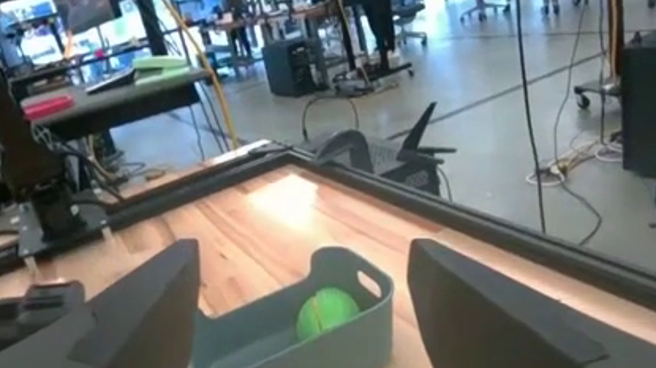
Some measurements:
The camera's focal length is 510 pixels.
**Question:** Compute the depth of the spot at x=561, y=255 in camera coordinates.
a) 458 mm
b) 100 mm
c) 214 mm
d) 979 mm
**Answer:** a) 458 mm

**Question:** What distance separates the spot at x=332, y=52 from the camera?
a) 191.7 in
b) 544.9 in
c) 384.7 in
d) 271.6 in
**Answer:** a) 191.7 in

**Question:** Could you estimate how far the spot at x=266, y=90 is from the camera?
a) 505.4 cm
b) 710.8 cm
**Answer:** a) 505.4 cm

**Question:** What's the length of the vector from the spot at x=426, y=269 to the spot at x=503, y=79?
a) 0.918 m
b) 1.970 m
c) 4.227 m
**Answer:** c) 4.227 m

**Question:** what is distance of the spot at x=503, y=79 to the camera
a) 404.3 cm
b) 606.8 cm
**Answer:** a) 404.3 cm

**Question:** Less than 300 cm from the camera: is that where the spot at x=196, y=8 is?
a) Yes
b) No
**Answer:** b) No

